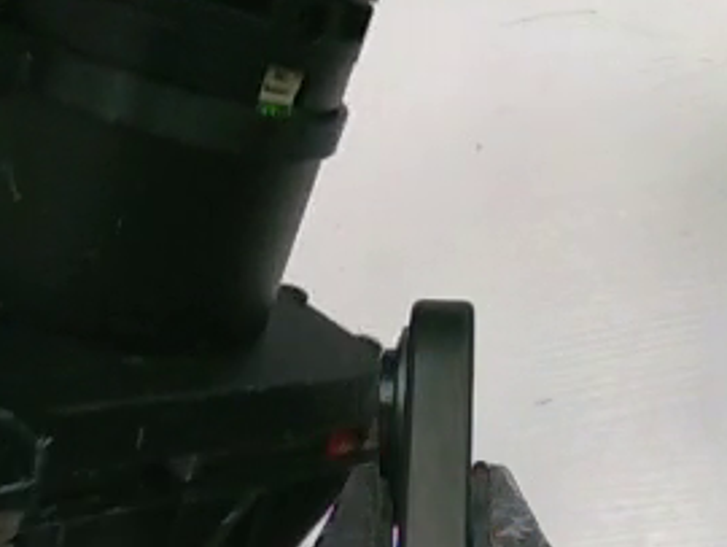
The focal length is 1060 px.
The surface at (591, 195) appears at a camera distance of 51.6 cm.
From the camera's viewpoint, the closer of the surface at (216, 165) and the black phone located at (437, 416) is the black phone located at (437, 416).
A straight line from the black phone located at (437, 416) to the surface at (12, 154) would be 6.5 cm long.
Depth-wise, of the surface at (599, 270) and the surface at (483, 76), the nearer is the surface at (599, 270).
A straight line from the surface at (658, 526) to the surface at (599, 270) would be 12.9 cm long.
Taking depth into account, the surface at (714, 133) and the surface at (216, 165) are 42.6 cm apart.
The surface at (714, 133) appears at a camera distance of 51.8 cm.
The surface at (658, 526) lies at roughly 41.3 cm from the camera.
